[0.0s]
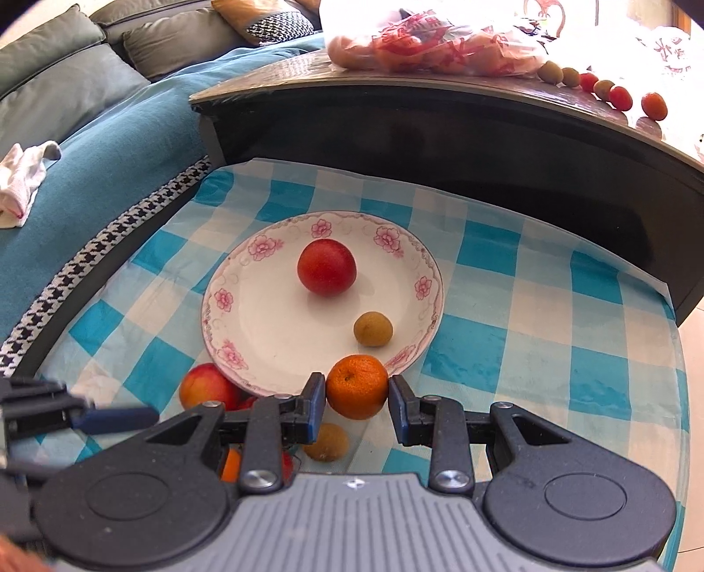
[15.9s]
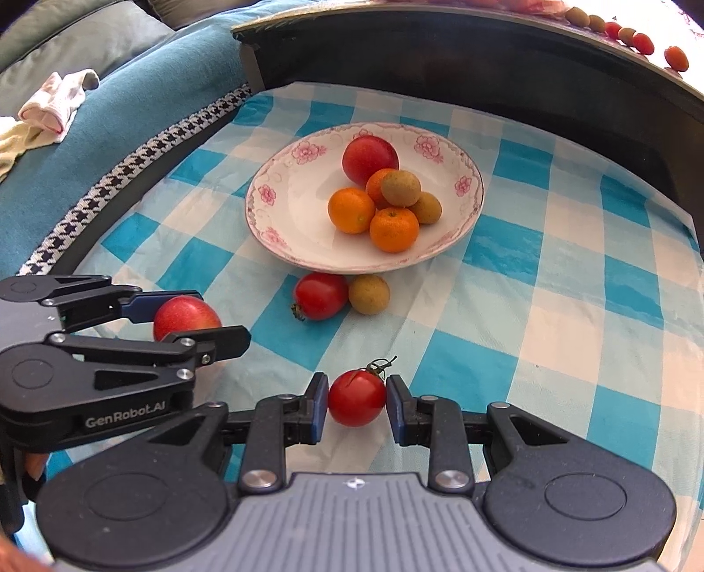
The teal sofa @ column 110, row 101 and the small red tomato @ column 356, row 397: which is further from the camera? The teal sofa lies farther out.
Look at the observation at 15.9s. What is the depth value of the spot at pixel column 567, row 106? Roughly 0.224 m.
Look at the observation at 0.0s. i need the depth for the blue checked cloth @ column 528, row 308 It's roughly 0.247 m from the lens.
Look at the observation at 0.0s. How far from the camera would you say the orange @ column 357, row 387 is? Close to 0.139 m.
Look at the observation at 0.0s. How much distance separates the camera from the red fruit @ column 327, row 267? 0.247 m.
